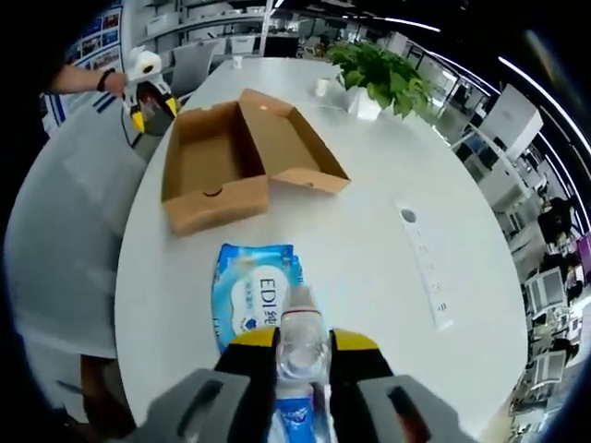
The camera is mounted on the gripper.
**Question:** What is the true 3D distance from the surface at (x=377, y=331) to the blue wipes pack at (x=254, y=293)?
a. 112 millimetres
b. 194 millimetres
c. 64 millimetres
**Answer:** b

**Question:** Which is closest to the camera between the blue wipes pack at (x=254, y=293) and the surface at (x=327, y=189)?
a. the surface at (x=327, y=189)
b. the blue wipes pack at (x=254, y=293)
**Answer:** b

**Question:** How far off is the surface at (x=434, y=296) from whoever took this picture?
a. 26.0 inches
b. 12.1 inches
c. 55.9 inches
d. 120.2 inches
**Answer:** b

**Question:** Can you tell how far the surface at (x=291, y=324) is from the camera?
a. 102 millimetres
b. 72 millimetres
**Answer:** a

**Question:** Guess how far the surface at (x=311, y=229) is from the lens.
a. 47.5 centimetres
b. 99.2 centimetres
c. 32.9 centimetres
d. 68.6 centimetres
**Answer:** c

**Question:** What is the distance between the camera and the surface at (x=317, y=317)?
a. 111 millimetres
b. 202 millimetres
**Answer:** a

